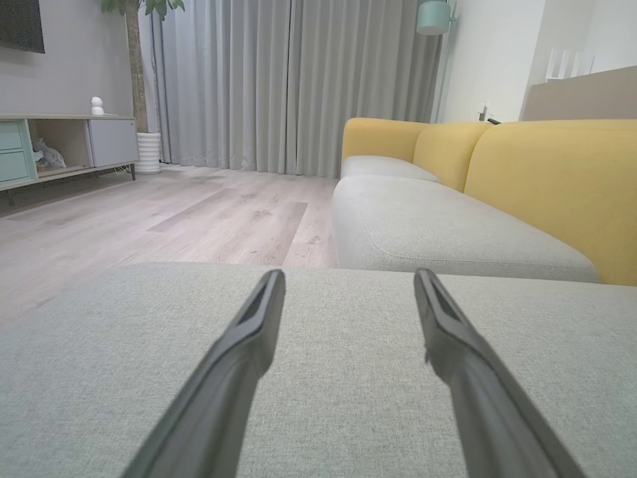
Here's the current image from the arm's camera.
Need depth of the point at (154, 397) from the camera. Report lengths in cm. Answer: 23.9
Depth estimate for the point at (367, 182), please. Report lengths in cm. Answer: 135.1
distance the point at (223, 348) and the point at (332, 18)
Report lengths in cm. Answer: 392.3
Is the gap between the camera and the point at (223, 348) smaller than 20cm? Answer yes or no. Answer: Yes
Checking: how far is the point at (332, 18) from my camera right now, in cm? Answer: 329.4
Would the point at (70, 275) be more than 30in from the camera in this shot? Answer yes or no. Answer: Yes
